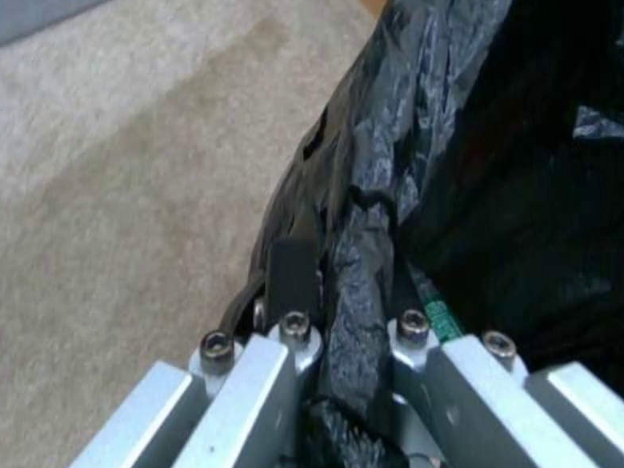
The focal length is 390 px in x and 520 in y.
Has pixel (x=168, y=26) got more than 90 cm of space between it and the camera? No
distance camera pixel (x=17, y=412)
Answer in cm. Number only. 29.2
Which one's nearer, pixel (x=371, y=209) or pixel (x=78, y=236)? pixel (x=371, y=209)
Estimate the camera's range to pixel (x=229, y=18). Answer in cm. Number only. 55.3
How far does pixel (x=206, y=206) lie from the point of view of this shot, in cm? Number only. 43.2
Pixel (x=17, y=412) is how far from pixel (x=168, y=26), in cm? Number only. 37.1
